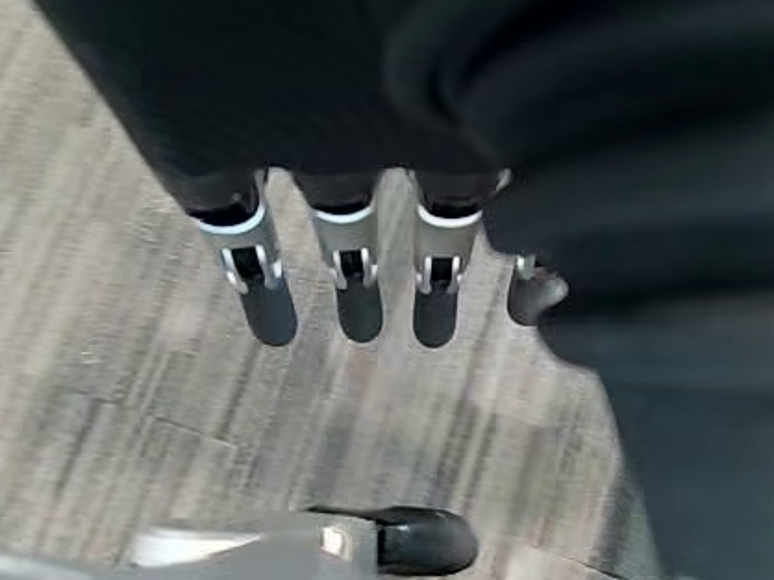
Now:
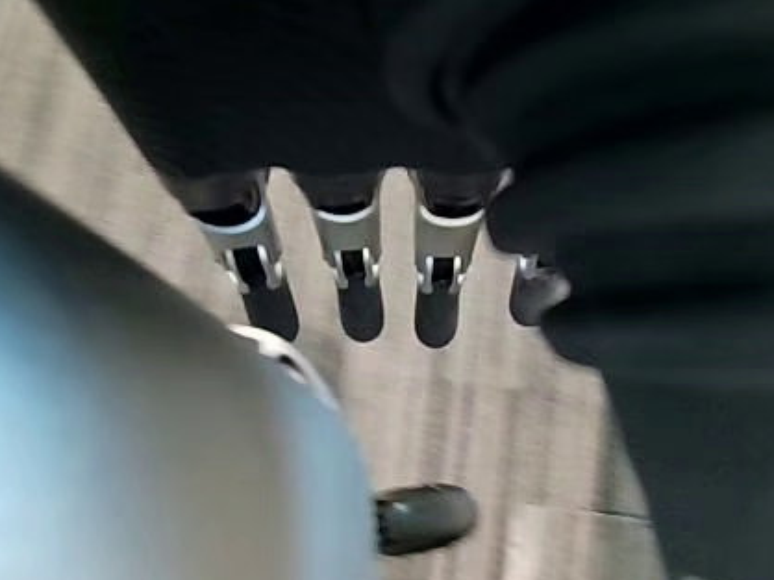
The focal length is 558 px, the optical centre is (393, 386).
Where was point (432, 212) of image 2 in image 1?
on the gripper
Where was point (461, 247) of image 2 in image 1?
on the gripper
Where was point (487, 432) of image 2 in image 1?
[505, 470]
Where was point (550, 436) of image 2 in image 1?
[567, 487]
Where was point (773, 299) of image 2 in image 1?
on the gripper
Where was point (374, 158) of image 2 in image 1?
on the gripper
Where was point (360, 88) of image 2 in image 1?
on the gripper
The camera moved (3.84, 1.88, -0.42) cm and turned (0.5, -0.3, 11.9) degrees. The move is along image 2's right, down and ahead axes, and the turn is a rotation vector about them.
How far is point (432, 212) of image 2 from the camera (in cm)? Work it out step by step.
Match in image 1: it moves with the camera, so can't triangulate
Depth by eye ~ 14.0 cm
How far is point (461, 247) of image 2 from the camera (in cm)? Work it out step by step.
Match in image 1: it moves with the camera, so can't triangulate
Depth by eye ~ 15.6 cm
